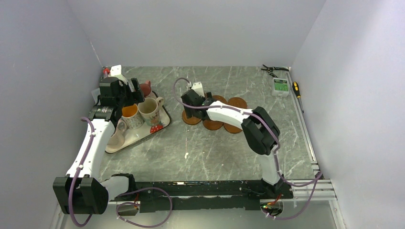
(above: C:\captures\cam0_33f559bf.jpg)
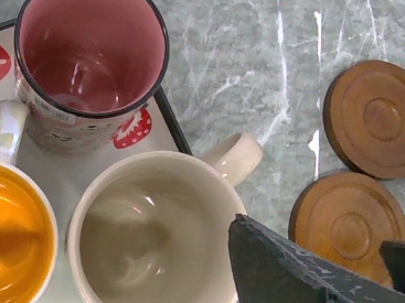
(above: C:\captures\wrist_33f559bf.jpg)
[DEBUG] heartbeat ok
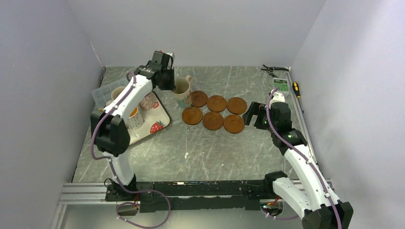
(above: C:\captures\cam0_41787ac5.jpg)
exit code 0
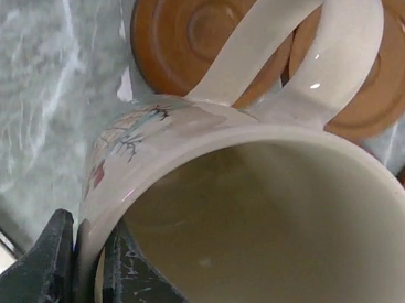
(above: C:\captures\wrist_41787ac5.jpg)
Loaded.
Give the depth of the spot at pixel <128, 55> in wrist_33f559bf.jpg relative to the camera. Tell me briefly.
Estimated at 0.326 meters.
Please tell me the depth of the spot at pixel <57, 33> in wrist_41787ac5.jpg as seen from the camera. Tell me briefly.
Close to 0.288 meters.
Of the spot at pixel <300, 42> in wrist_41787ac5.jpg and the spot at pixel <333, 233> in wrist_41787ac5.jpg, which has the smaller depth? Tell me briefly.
Pretty sure it's the spot at pixel <333, 233> in wrist_41787ac5.jpg.
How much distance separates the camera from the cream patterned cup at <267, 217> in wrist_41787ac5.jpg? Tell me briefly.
Depth: 0.189 meters.
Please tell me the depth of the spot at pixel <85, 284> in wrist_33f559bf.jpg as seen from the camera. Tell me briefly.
Its depth is about 0.218 meters.
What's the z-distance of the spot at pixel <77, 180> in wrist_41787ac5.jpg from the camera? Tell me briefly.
Estimated at 0.309 meters.
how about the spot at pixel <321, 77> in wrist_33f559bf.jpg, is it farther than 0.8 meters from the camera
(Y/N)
N
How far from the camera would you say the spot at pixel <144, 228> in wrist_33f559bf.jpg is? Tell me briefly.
That's 0.353 meters.
